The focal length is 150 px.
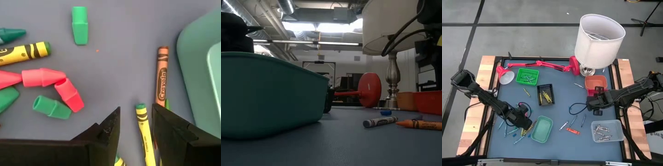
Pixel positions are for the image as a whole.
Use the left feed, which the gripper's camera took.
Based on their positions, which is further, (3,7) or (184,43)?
(184,43)

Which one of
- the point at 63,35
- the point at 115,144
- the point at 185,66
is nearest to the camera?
the point at 115,144

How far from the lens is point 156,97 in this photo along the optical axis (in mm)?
130

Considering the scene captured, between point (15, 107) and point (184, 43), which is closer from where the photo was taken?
point (15, 107)

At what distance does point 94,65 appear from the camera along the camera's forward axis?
0.373 ft

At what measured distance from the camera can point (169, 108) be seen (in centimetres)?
13.8

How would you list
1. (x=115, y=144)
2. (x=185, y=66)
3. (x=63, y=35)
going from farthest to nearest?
(x=185, y=66), (x=63, y=35), (x=115, y=144)

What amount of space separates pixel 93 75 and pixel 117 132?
1.87 inches

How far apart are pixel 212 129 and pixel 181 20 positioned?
0.10 m

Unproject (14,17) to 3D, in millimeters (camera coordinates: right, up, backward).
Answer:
(-60, 41, -96)

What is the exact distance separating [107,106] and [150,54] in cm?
5.9

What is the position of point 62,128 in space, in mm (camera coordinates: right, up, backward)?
(-34, -33, -107)

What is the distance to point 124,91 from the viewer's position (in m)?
0.12

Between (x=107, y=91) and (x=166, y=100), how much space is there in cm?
5.7

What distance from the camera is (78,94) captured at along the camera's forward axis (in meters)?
0.10

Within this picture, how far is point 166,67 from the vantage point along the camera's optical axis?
0.13 m

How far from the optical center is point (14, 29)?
93 millimetres

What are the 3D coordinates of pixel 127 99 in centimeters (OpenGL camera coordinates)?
(1.5, -1.4, -12.4)

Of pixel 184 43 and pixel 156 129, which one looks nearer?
pixel 156 129

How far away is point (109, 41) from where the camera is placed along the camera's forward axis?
117 mm

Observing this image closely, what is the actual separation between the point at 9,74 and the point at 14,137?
4.1cm

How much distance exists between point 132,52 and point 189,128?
7.7 centimetres

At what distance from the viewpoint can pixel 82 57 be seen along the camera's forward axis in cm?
11.1
